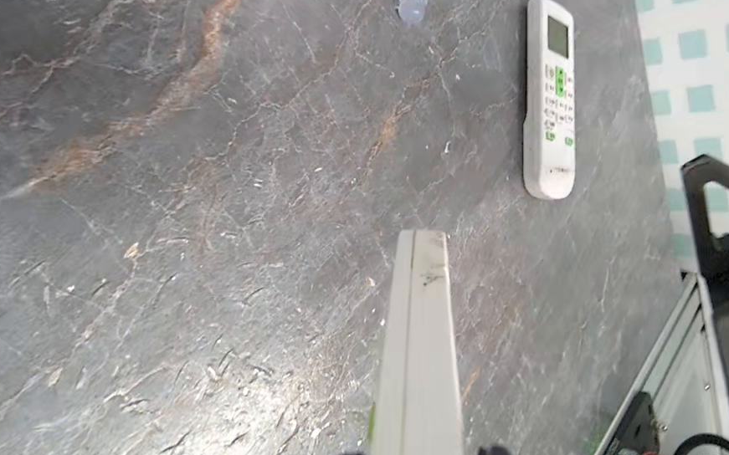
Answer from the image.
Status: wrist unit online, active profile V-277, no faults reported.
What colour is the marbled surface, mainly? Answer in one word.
Grey

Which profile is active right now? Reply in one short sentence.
The active profile is V-277.

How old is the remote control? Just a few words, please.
Can't tell from the photo.

How far back from the lens is pixel column 300, row 434?
29.0cm

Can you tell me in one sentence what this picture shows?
A white remote control with a small screen and some green buttons lies on a grey marbled surface, with a long pale bar reaching in from the bottom and part of some equipment at the right edge.

Distance, the spot at column 416, row 421 to pixel column 406, row 132?
25.5cm

